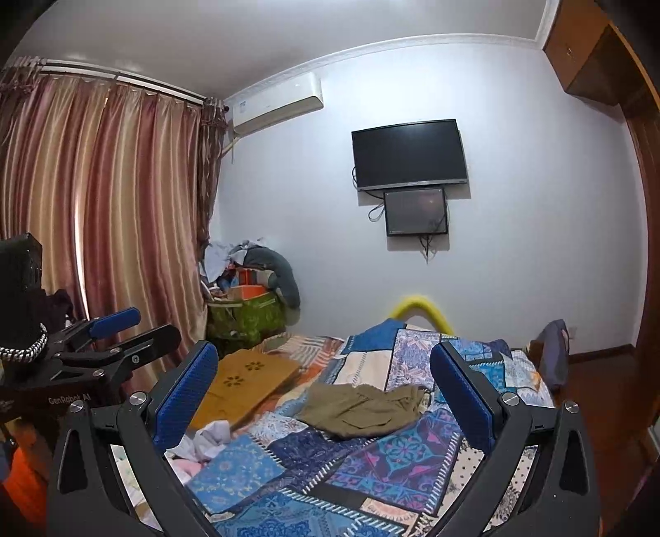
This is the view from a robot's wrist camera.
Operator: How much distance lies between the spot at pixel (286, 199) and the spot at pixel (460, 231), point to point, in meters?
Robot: 1.293 m or so.
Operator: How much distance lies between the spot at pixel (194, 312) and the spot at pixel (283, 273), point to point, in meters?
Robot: 0.733 m or so.
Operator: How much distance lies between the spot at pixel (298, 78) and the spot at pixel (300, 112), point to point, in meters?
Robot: 0.310 m or so.
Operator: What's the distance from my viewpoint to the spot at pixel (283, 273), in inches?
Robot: Somewhere near 73.0 in.
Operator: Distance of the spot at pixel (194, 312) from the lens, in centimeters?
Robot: 169.1 cm, roughly.
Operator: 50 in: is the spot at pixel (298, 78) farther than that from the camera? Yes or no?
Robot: yes
